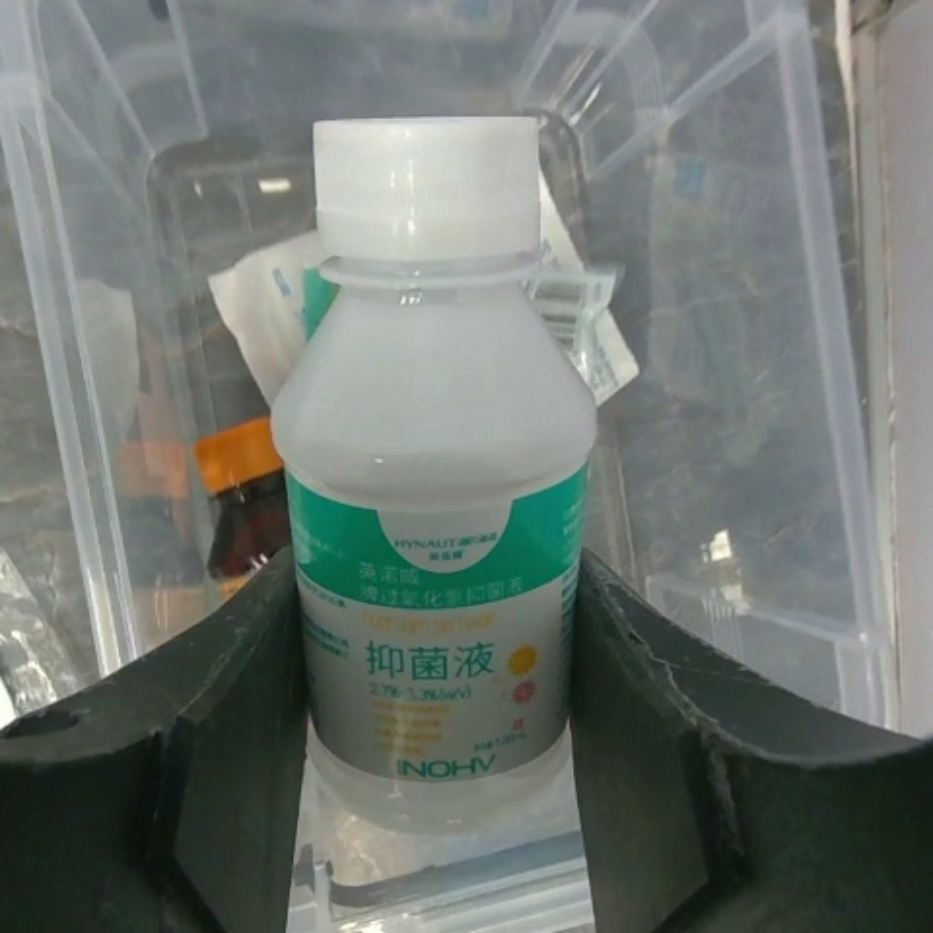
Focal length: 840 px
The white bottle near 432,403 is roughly 0.039m across.
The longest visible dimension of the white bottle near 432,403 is 0.096m.
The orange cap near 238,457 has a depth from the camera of 0.242m.
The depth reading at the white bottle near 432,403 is 0.102m.
